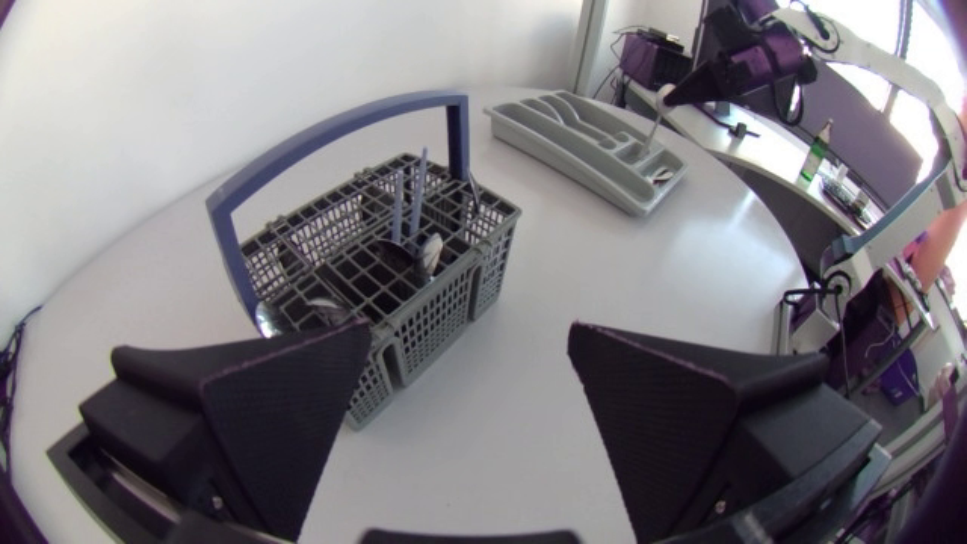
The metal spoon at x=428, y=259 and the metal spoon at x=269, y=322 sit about 11.0 centimeters from each other.
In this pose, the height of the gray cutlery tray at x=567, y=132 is 5.5 centimeters.
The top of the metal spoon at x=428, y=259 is 14.6 centimeters above the table.
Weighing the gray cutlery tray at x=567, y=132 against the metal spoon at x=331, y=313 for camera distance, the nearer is the metal spoon.
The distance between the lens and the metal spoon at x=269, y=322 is 18.0 centimeters.
